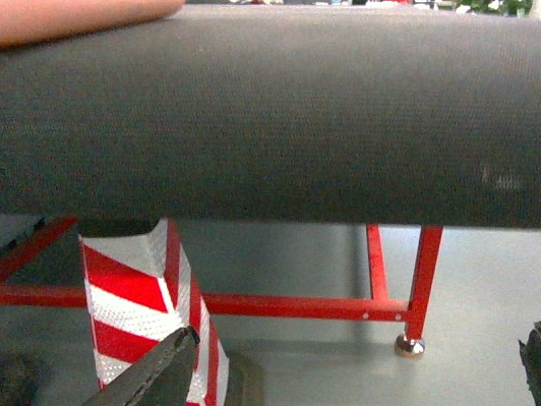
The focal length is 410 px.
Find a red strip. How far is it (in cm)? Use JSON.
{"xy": [108, 274], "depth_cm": 61.3}
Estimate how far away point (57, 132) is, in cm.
18.4
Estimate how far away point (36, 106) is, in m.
0.185
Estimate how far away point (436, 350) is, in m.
1.126
